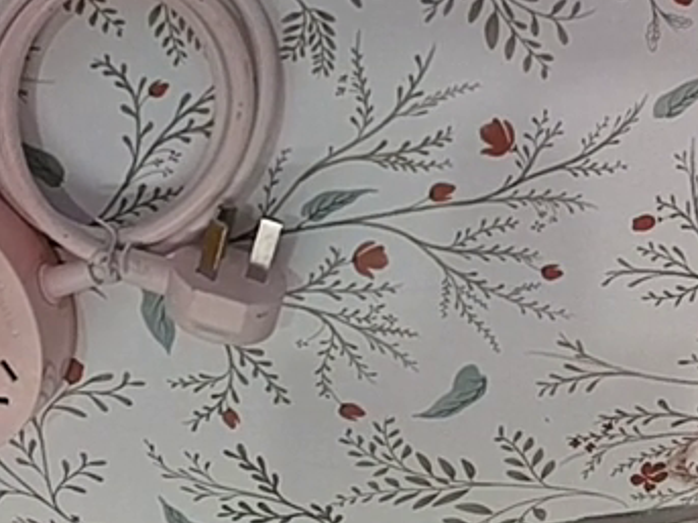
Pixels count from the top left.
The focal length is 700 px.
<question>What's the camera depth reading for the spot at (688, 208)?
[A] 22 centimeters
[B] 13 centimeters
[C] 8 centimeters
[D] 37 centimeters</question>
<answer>[A]</answer>
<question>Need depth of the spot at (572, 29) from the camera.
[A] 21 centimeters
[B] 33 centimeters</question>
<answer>[A]</answer>
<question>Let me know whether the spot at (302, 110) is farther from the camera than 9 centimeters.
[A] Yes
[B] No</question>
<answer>[A]</answer>
